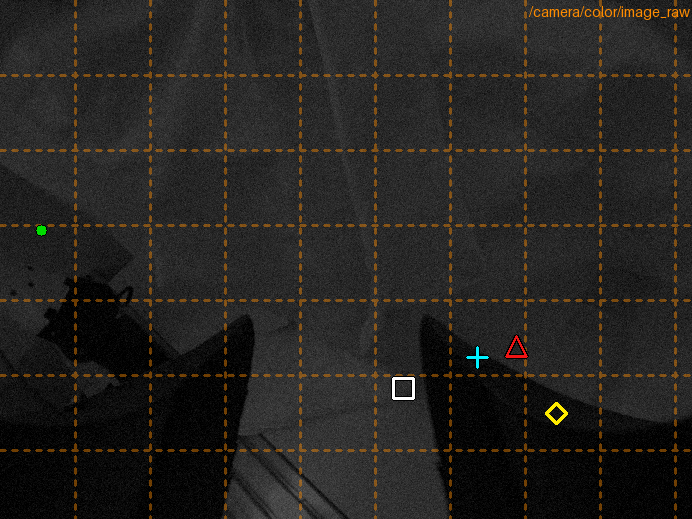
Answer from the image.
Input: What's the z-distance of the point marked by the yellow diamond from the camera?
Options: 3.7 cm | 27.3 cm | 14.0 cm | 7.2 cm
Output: 7.2 cm
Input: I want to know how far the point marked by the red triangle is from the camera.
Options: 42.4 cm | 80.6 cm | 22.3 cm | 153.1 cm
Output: 42.4 cm
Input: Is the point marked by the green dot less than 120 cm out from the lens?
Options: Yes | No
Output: Yes
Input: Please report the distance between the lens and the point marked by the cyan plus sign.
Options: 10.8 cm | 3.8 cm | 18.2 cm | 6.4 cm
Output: 10.8 cm
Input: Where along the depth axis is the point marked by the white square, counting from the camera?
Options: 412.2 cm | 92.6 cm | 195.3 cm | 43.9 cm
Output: 43.9 cm
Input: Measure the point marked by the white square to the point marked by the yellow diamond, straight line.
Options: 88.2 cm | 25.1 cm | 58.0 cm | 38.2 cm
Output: 38.2 cm
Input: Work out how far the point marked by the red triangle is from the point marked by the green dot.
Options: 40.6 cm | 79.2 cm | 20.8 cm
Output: 79.2 cm
